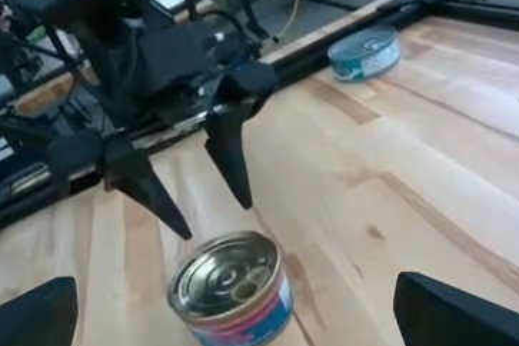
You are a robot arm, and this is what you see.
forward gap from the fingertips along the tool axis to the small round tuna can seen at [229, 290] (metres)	0.182
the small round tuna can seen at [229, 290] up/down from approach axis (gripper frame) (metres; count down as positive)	0.097
